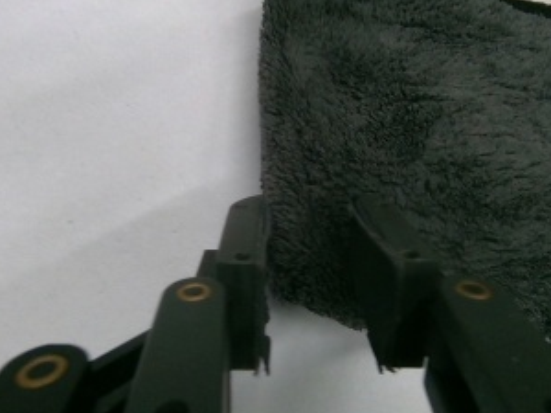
Pixel (89,347) and pixel (111,169): which of them is farther from the lens? Answer: pixel (111,169)
distance from pixel (472,160) to pixel (434,120) in millimetres? Roughly is fine. Digits only. Answer: 18
What's the z-distance of pixel (472,160) from the camera in millimetres? Roughly is fine. Digits only. Answer: 123
How far is pixel (456,191) from me, looking through this camera in millimetres? Roughly is fine. Digits only. Answer: 119
Distance of pixel (384,116) from the lens in millimetres? Roughly is fine. Digits only. Answer: 127
What's the distance between pixel (456,191) and pixel (111,169) in millimetres? Roughly is fine. Digits only. Answer: 108
dist pixel (89,347) to pixel (428,129) in millimetres? Roughly is fine. Digits only. Answer: 120
